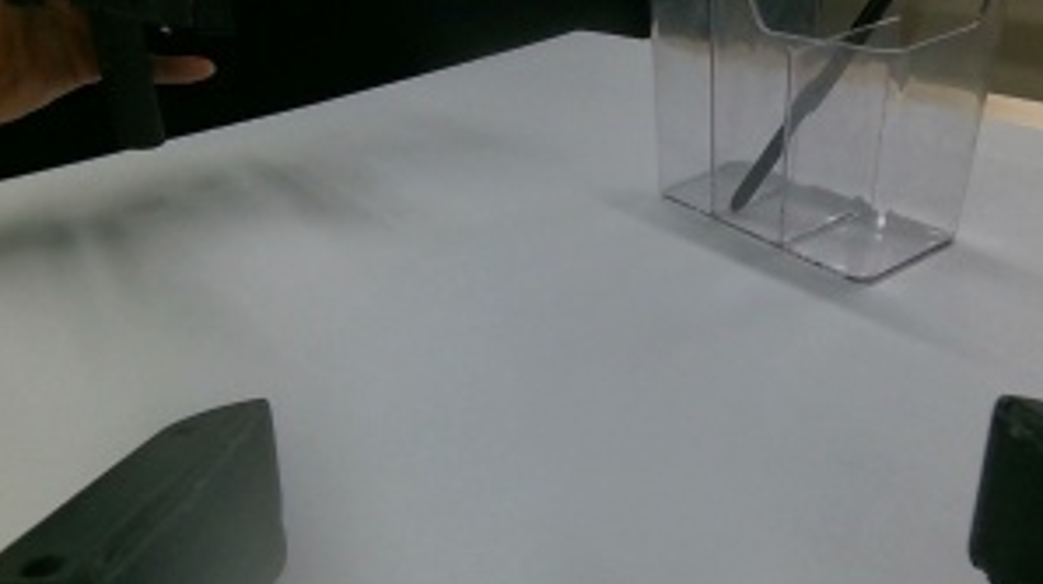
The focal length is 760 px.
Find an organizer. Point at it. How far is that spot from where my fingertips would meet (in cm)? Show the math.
Where the fingertips would meet: at (619, 425), depth ≈ 11.2 cm
Organizer: at (810, 99), depth ≈ 26.9 cm
Ahead = object depth - fingertip depth = 26.9 - 11.2 = 15.7 cm
Right of the fingertips ≈ 8.0 cm
Down from the fingertips ≈ -10.6 cm
Distance = √(ahead² + right² + down²) = √(15.7² + 8.0² + (-10.6)²) = 20.6 cm
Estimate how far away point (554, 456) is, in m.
0.230
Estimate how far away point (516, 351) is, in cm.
27.8
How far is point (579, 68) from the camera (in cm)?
57.7
